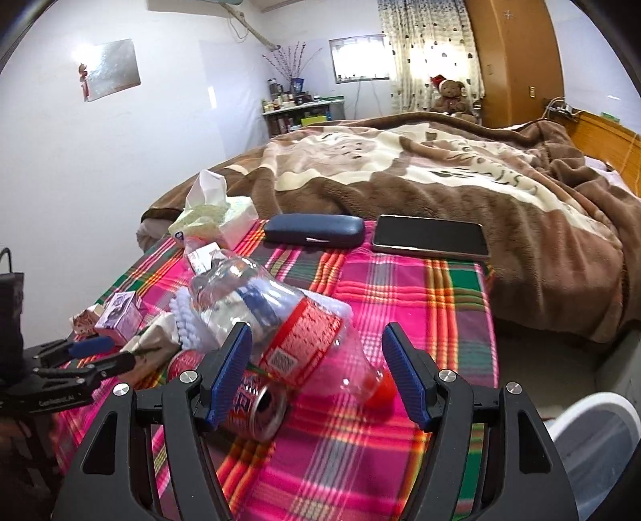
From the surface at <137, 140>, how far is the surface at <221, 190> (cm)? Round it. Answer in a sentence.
The surface at <221, 190> lies at a distance from the surface at <137, 140> of about 126 cm.
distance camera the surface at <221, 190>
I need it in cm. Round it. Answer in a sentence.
The surface at <221, 190> has a depth from the camera of 35 cm.
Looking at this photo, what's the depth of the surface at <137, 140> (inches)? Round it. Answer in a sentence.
The depth of the surface at <137, 140> is 40 in.
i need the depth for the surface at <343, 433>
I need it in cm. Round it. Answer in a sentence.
From the lens, the surface at <343, 433> is about 14 cm away.
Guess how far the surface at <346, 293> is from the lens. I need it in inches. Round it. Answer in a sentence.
In camera coordinates, the surface at <346, 293> has a depth of 10 in.
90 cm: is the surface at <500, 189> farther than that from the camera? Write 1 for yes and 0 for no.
0
